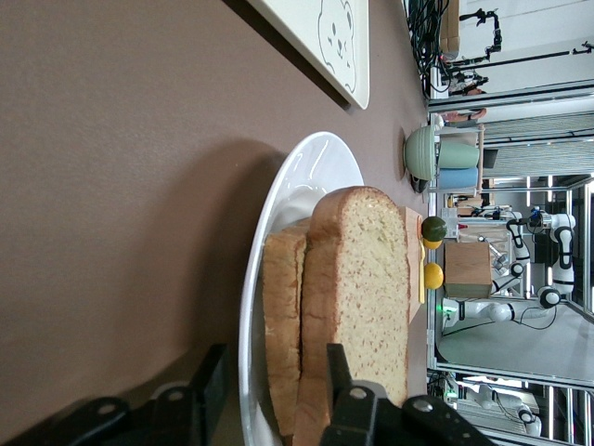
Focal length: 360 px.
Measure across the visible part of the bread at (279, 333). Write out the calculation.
True size ≈ 9.7 cm
Opposite edges: (275, 417), (286, 228)
Apparent size = √((286 - 275)² + (417 - 228)²) = 189 px
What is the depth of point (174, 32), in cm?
14.9
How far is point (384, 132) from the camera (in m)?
0.573
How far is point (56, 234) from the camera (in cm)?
10.4
